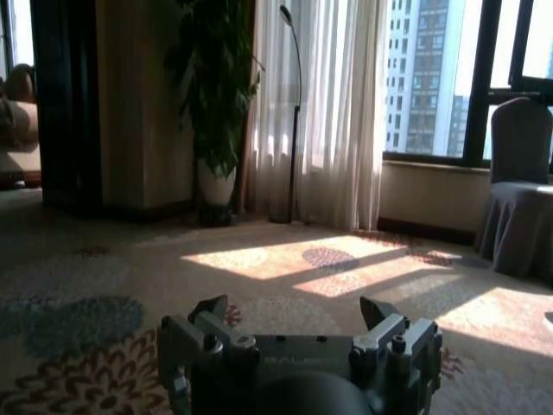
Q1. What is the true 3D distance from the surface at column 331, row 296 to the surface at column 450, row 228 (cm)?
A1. About 156 cm.

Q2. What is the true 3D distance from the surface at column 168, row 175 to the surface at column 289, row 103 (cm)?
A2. About 122 cm.

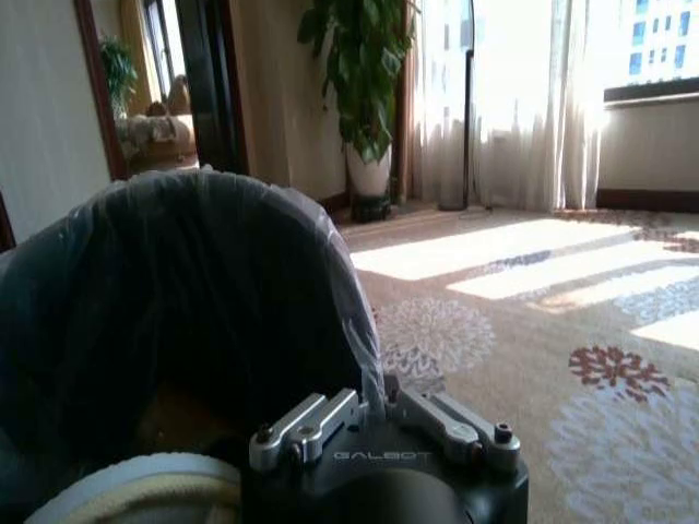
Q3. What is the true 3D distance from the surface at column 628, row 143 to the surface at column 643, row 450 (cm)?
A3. About 192 cm.

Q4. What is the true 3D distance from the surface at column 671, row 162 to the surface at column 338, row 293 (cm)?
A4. About 255 cm.

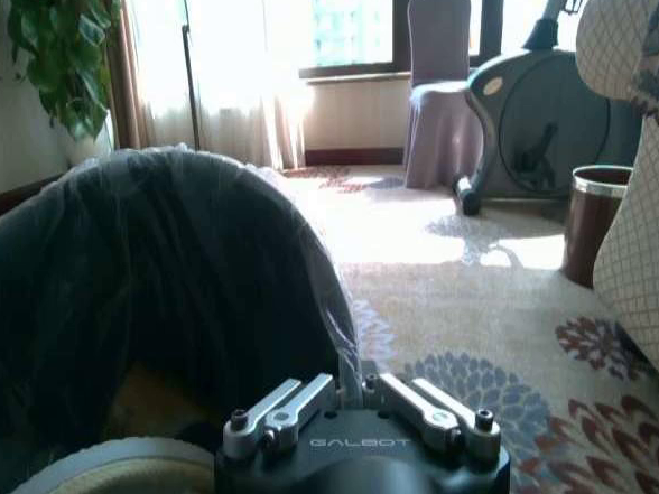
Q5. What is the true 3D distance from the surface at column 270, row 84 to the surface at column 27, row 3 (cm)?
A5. About 138 cm.

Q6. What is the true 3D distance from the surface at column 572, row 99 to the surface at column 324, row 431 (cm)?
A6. About 193 cm.

